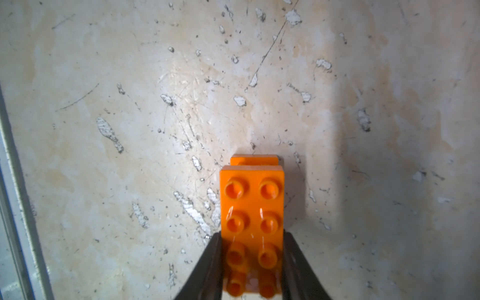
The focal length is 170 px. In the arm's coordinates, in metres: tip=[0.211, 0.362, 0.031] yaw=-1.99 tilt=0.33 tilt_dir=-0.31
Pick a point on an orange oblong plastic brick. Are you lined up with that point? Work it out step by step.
Orange oblong plastic brick: pixel (251, 215)
Where the gripper would land: (246, 242)
Offset right in the image ≈ 0.003 m
Offset up in the image ≈ 0.022 m
Image right, in the arm's axes = (cos(yaw), sin(yaw)) = (cos(-1.99), sin(-1.99)) = (-0.407, -0.913)
Image up, in the arm's axes = (-sin(yaw), cos(yaw)) = (0.913, -0.407)
Move = offset right · image right + offset up · image up = 0.003 · (-0.407, -0.913) + 0.022 · (0.913, -0.407) = (0.019, -0.012) m
Goal = tip + move = (0.211, 0.362) + (0.019, -0.012) = (0.230, 0.350) m
Length of the move = √(0.019² + (-0.012)²) = 0.022 m
Lined up (within 0.02 m)? 0.022 ≥ 0.02, so no
